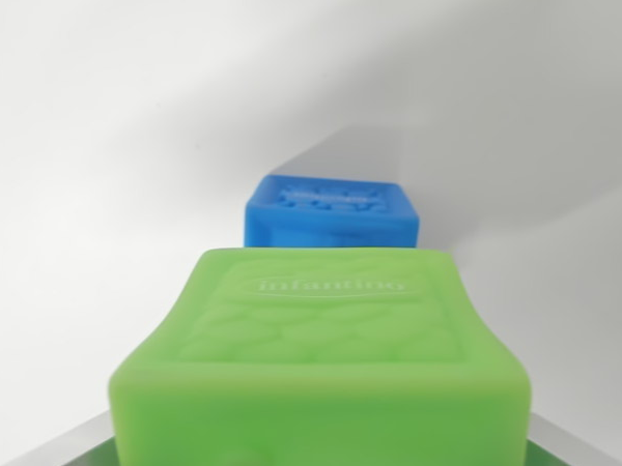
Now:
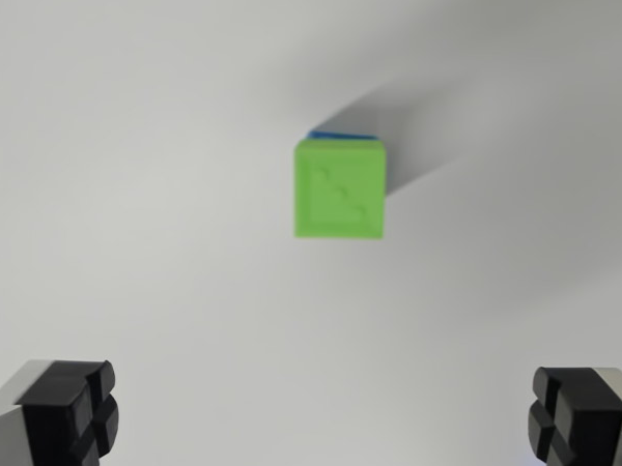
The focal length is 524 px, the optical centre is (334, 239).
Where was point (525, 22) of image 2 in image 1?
out of view
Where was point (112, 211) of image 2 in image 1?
out of view
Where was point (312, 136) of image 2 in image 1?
[274, 186]
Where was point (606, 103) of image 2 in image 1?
out of view
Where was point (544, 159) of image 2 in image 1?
out of view
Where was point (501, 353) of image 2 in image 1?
out of view
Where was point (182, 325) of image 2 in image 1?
out of view
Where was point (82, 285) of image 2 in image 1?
out of view
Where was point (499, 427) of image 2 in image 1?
out of view
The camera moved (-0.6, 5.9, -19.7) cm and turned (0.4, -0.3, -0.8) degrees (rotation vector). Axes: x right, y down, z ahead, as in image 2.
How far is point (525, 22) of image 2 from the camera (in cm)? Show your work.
Same point in image 1: out of view, so can't triangulate
Estimated depth ≈ 37.8 cm
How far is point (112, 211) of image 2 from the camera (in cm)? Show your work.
Same point in image 1: out of view, so can't triangulate
Estimated depth ≈ 42.1 cm
